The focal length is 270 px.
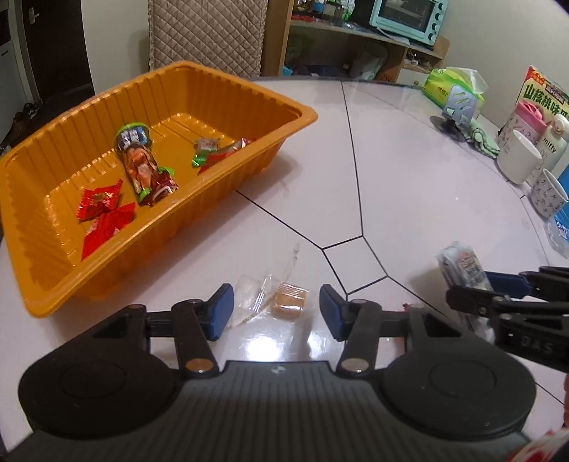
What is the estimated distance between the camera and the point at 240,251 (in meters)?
0.211

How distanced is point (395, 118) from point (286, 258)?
1.163 feet

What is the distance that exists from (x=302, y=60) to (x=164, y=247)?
1.281 metres

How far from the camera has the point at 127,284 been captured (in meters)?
0.178

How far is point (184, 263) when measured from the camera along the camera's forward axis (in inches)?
7.74

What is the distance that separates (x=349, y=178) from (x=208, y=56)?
33.41 inches

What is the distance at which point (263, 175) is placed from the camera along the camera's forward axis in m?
0.269

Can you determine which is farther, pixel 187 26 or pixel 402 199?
pixel 187 26

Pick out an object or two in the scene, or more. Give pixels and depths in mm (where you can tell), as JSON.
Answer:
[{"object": "clear-wrapped tan candy", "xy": [289, 301]}, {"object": "orange tray", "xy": [228, 76], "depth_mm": 264}]

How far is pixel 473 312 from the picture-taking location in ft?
0.457

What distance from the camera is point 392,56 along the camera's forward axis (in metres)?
0.953

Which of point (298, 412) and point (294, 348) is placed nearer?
point (298, 412)

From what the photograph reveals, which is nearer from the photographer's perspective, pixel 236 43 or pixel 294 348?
pixel 294 348

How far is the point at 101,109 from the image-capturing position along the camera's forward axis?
0.753 ft

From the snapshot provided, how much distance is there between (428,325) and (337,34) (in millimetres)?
1485

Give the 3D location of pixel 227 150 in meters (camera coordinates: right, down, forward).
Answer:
(-0.046, -0.068, 0.235)

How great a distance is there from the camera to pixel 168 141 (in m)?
0.280

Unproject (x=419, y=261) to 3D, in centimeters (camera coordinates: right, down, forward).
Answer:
(13.6, 3.6, 22.7)
